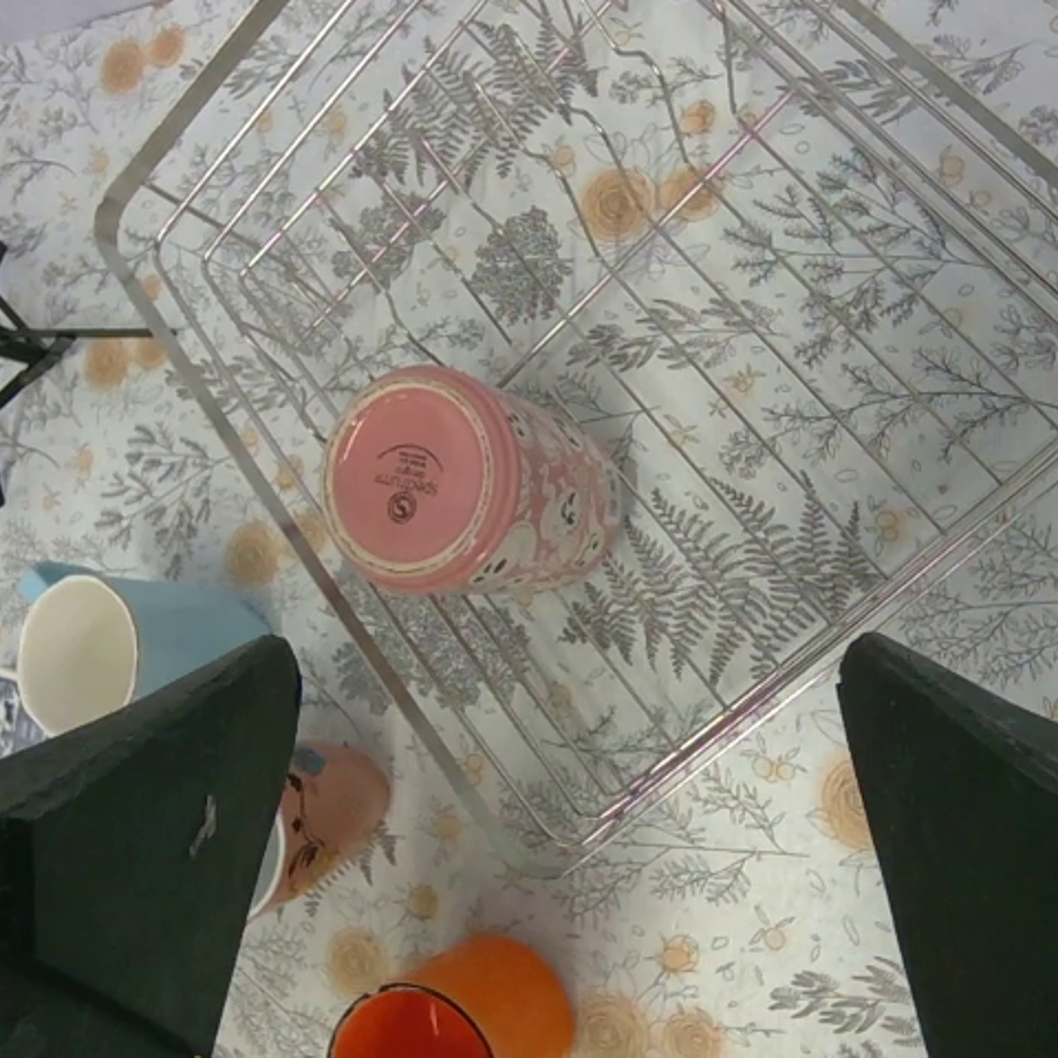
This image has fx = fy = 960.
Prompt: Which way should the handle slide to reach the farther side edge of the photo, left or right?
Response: right

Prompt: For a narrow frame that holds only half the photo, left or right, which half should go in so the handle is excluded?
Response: right

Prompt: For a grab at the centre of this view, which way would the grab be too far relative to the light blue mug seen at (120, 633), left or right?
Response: right

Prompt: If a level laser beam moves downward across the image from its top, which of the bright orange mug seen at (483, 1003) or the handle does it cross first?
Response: the handle

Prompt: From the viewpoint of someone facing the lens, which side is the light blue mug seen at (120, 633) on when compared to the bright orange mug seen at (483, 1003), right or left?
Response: right

